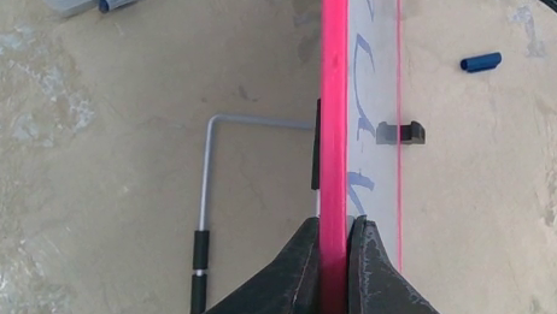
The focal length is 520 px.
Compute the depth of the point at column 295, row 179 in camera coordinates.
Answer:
39.6 cm
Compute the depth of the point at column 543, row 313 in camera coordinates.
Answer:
46.6 cm
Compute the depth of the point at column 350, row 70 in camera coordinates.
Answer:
12.3 cm
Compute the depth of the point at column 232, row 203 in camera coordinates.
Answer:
38.1 cm
